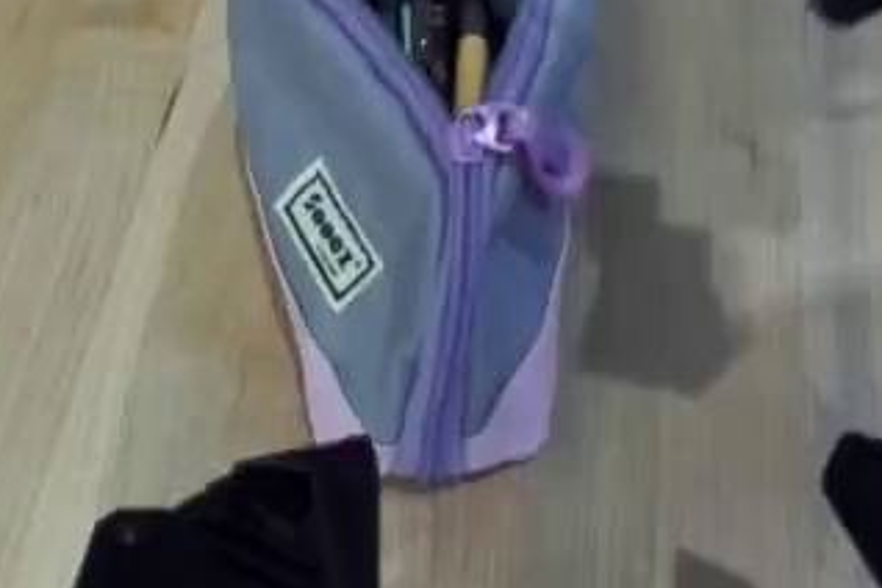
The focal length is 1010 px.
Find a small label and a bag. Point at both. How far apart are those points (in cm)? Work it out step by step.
Small label: pixel (336, 248), depth ≈ 27.6 cm
Bag: pixel (411, 192), depth ≈ 25.4 cm
Gap in the image plane ≈ 2.2 cm
Depth gap = 27.6 - 25.4 = 2.2 cm
Distance = √(gap in the image plane² + depth gap²) = √(2.2² + 2.2²) = 3.1 cm
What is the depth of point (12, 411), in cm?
31.3
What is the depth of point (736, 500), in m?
0.31
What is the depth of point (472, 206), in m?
0.25
